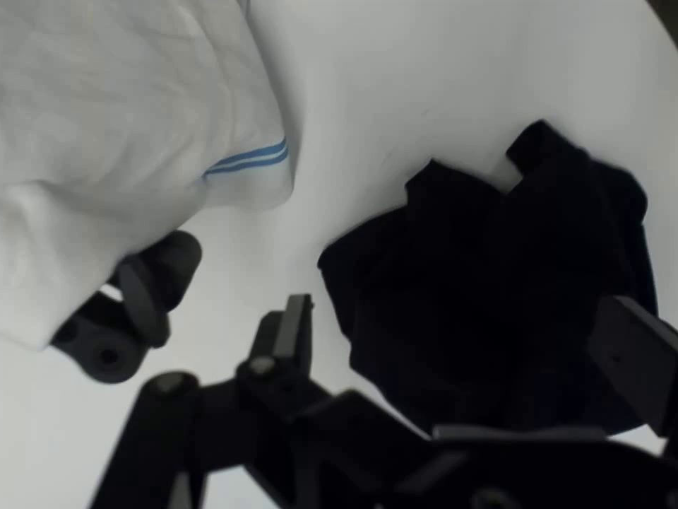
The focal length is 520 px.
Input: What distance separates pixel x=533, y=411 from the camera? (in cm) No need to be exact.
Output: 35
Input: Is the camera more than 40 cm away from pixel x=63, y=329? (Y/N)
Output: N.
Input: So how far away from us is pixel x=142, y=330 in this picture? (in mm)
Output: 212
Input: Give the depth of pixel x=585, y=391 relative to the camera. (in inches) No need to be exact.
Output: 14
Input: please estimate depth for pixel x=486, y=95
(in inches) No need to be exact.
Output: 16
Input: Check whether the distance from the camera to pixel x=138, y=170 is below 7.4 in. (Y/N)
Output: N.
